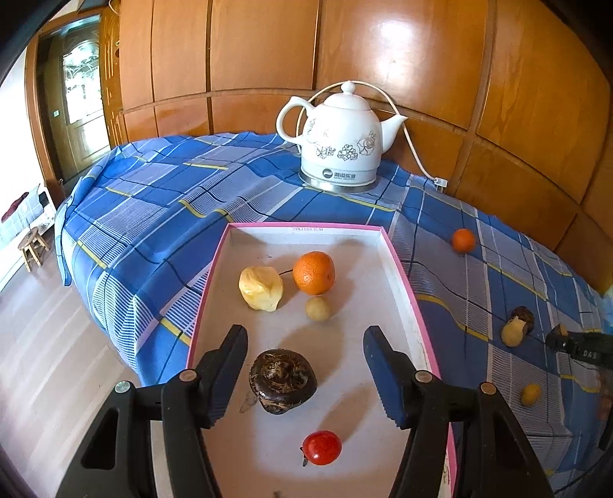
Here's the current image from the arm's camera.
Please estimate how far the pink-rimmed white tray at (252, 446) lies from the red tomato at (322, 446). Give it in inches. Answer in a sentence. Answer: The red tomato at (322, 446) lies at a distance from the pink-rimmed white tray at (252, 446) of about 2.1in.
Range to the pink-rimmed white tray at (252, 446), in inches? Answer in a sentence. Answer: The pink-rimmed white tray at (252, 446) has a depth from the camera of 5.1in.
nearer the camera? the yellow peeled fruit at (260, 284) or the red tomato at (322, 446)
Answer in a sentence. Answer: Of the two, the yellow peeled fruit at (260, 284) and the red tomato at (322, 446), the one nearest the camera is the red tomato.
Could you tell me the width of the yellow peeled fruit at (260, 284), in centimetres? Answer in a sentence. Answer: The estimated width of the yellow peeled fruit at (260, 284) is 4.0cm.
